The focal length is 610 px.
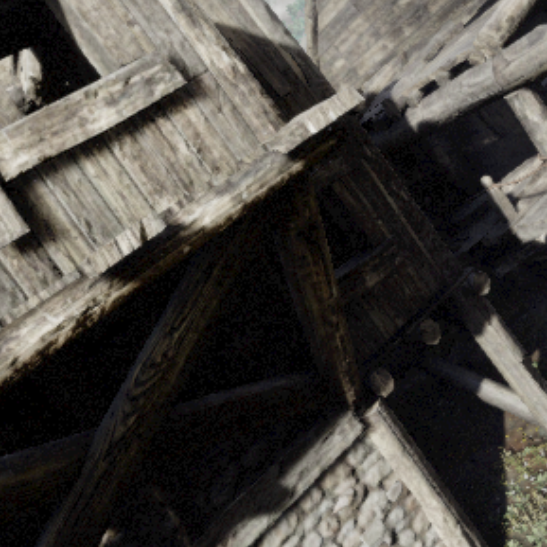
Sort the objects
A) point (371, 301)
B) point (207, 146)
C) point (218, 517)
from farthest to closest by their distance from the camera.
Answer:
point (371, 301) → point (218, 517) → point (207, 146)

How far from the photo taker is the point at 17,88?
8196mm

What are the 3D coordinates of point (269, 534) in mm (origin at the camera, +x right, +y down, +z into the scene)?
(-24, 2535, 6388)

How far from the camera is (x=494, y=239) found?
9.25m

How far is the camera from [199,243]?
4.08m

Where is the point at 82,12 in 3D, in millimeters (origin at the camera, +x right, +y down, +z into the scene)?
(-1311, -1807, 4004)

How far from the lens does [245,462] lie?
6.38 m

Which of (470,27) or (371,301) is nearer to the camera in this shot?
(371,301)

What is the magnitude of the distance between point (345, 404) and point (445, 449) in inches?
167

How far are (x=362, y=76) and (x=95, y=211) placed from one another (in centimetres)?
1120

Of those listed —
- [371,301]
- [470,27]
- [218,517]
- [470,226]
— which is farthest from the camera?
[470,226]

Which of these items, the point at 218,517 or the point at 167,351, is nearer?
the point at 167,351

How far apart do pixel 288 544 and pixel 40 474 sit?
9.64 feet

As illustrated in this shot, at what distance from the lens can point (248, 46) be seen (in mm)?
7013

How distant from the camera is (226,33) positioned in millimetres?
6958

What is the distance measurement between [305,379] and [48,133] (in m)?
3.62

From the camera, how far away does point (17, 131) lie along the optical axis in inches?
147

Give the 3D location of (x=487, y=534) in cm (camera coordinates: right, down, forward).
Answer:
(271, 322, 803)

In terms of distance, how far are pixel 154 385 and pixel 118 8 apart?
8.97 ft

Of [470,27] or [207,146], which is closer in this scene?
[207,146]

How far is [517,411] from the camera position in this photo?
28.9ft

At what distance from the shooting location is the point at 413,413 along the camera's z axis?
11.5 m

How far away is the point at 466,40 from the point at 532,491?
21.2 ft
